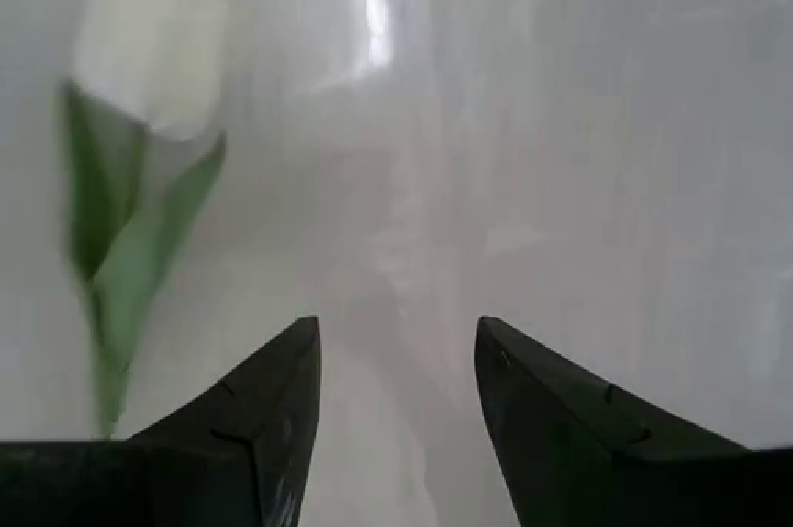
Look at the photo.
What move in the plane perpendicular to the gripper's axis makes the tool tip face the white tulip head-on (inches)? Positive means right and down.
(-2.8, -2.7)
